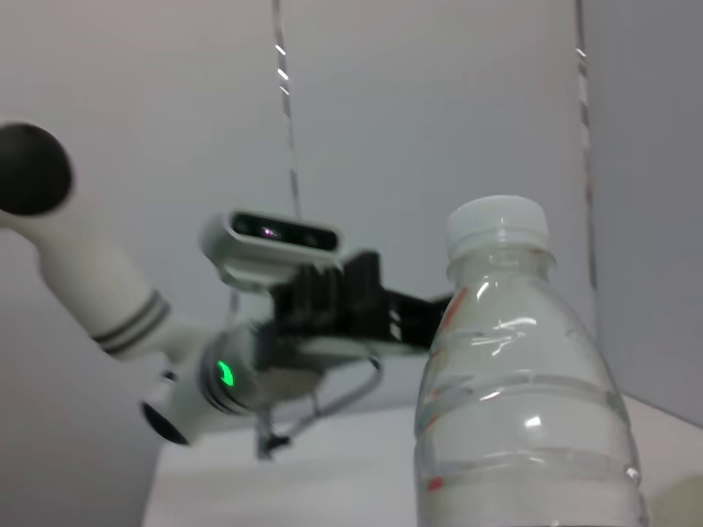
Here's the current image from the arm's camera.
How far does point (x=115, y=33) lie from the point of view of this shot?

0.783m

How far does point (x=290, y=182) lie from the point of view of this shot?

0.841m

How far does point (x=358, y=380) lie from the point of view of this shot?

0.886m

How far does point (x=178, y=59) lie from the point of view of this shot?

0.799m

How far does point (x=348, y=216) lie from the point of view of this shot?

0.860m

